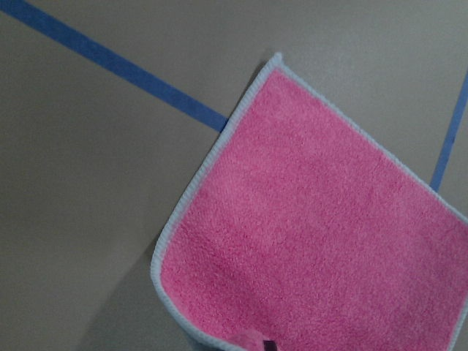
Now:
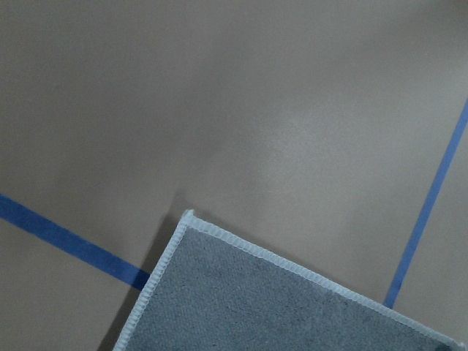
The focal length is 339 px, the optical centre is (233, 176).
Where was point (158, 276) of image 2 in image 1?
[235, 120]
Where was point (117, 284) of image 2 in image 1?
[200, 126]
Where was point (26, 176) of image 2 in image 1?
[107, 22]
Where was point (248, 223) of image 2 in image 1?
[311, 72]
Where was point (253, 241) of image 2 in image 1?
[317, 90]
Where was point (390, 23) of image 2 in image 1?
out of view
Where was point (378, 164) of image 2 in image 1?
[427, 17]
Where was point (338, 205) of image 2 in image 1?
[393, 56]
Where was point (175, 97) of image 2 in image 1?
out of view
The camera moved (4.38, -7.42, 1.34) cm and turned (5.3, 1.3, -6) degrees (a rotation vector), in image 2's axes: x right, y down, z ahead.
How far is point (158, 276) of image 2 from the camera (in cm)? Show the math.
In image 1: (235, 120)
Lens distortion: small
Without the rotation = (235, 120) rotated by (-5.3, -1.3, 6) degrees = (231, 152)
Shift in y = 152 − 276 = -124 px
Pixels from centre = 152 − 176 = -24 px
Depth = (focal length × move down − pixels from centre × move ahead) / shift = (339 × (-7.42) − (-24) × 1.34) / (-124) = (-2515.38 − (-32.16)) / (-124) = -2483.22 / (-124) = 20.0 cm
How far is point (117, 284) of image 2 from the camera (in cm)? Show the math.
In image 1: (200, 126)
Lens distortion: small
Without the rotation = (200, 126) rotated by (-5.3, -1.3, 6) degrees = (196, 154)
Shift in y = 154 − 284 = -130 px
Pixels from centre = 154 − 176 = -22 px
Depth = (focal length × move down − pixels from centre × move ahead) / shift = (339 × (-7.42) − (-22) × 1.34) / (-130) = (-2515.38 − (-29.48)) / (-130) = -2485.9 / (-130) = 19.1 cm
